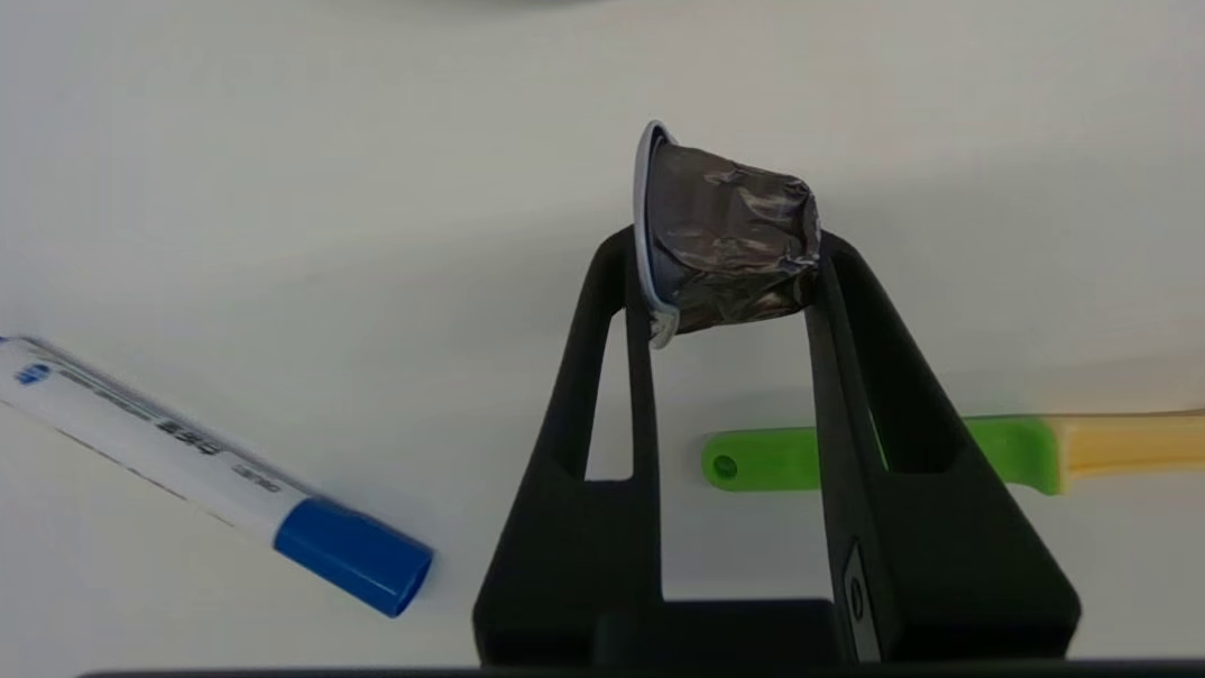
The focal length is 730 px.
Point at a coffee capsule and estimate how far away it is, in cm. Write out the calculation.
Location: (738, 229)
Edges: (634, 239), (817, 210)
Apparent size = sqrt((817 - 634)^2 + (239 - 210)^2) = 185 px
Actual size: about 2.8 cm
Depth = focal length * actual size / apparent size = 730 * 2.8 / 185 = 11.0 cm
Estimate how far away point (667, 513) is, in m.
0.18
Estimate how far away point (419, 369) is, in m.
0.19
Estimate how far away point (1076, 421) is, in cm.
15.8
